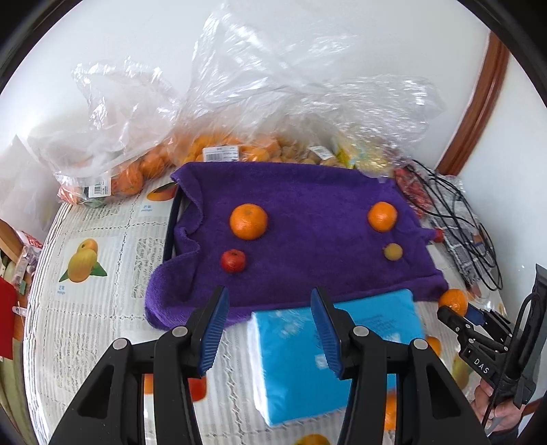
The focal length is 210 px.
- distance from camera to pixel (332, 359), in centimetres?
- 7.2 cm
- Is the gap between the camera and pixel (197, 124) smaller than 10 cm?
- no
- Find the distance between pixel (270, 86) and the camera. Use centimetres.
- 12.7 cm
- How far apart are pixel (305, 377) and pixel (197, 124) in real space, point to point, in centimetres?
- 28.1 cm
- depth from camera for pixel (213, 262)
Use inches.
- 8.6 in
